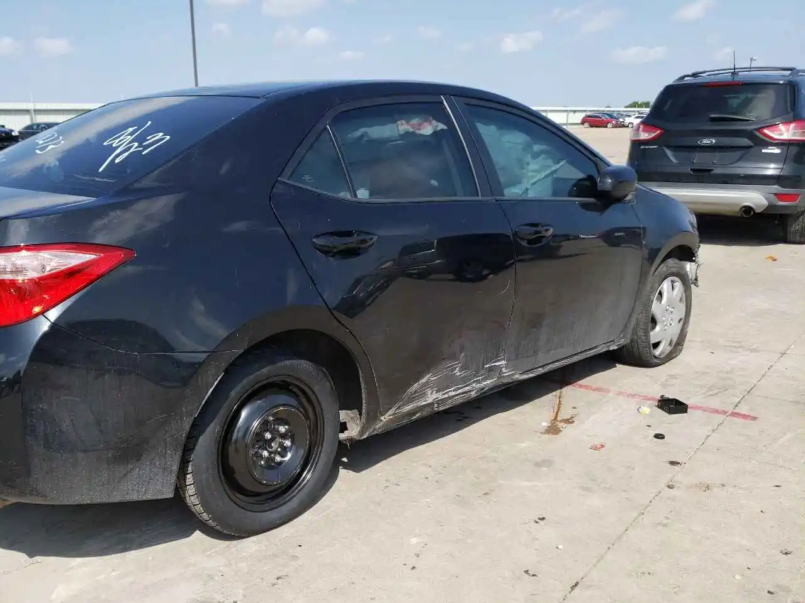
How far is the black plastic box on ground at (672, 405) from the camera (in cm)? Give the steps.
Edges: (656, 402), (688, 410)
Physical size ≈ 17.7 cm
Size in pixels = √((688 - 656)² + (410 - 402)²) = 33 px
Focal length ≈ 830 px
Distance from the camera = focal length · physical size / size in pixels = 830 · 17.7 / 33 = 445.2 cm
